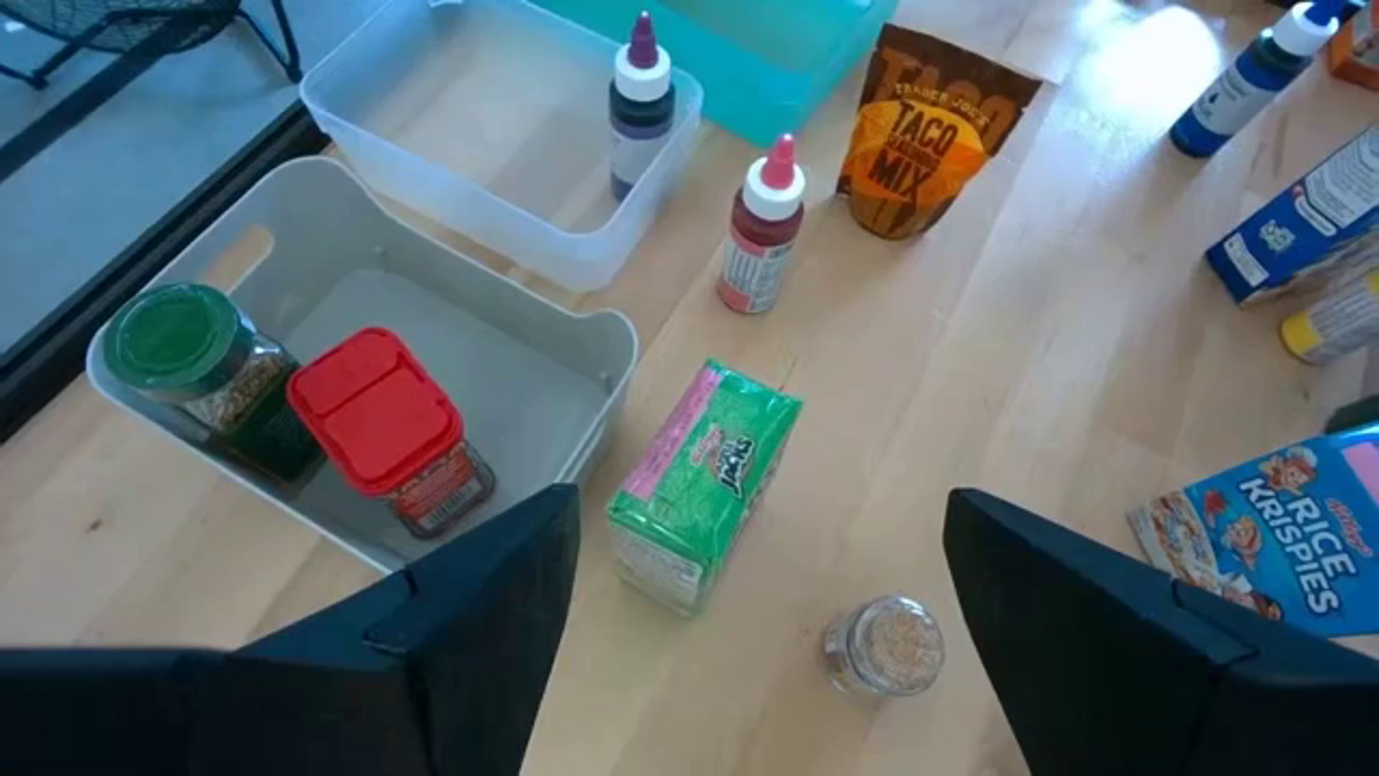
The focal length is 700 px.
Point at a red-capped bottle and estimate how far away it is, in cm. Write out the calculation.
Location: (768, 203)
Opposite edges: (733, 216), (798, 230)
Size in the image = sqrt((798 - 733)^2 + (230 - 216)^2) = 66 px
Real size: about 3.2 cm
Depth = focal length * real size / size in the image = 700 * 3.2 / 66 = 33.9 cm
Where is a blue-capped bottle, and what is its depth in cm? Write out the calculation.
Location: (1276, 57)
Opposite edges: (1239, 55), (1277, 93)
Size in the image = sqrt((1277 - 1239)^2 + (93 - 55)^2) = 54 px
Real size: about 3.3 cm
Depth = focal length * real size / size in the image = 700 * 3.3 / 54 = 42.8 cm
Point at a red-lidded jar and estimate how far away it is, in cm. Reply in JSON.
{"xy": [380, 417], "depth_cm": 27.0}
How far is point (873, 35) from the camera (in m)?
0.499
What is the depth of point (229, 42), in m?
1.537
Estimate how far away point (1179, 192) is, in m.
0.465
